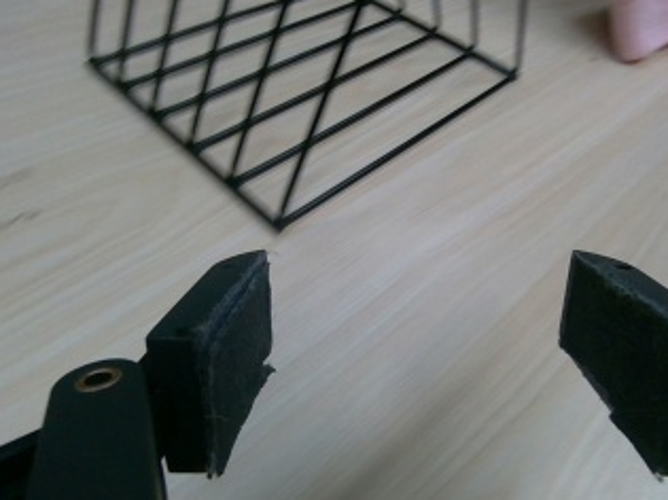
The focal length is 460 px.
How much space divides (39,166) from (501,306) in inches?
8.37

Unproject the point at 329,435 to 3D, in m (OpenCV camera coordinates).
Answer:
(-0.001, 0.061, 0.150)

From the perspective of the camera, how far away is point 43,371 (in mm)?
162

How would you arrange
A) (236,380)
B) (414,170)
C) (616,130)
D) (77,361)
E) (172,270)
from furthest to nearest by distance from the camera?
(616,130) → (414,170) → (172,270) → (77,361) → (236,380)

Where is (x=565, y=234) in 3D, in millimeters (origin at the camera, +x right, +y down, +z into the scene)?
(108, -7, 205)

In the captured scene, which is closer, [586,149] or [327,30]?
[586,149]

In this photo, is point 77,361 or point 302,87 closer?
point 77,361

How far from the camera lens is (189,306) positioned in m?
0.08

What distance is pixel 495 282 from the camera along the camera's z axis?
187 mm

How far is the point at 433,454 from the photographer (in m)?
0.15

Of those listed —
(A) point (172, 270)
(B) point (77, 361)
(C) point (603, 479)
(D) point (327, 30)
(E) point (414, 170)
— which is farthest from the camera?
(D) point (327, 30)

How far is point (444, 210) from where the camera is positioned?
0.691 ft

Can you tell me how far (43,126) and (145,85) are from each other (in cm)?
5.4

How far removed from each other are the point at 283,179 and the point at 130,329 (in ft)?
0.30

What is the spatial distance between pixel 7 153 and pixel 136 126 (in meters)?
0.06

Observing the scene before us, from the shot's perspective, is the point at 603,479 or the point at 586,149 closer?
the point at 603,479

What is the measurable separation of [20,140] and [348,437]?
0.673 feet

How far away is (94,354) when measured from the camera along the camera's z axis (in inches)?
6.52

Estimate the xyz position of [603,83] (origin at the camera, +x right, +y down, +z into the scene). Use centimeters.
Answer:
(17.6, -10.9, 28.4)

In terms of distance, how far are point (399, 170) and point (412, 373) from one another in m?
0.10

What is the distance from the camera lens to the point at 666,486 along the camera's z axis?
0.455 feet

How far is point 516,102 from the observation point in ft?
0.87

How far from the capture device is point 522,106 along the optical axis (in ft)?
0.86
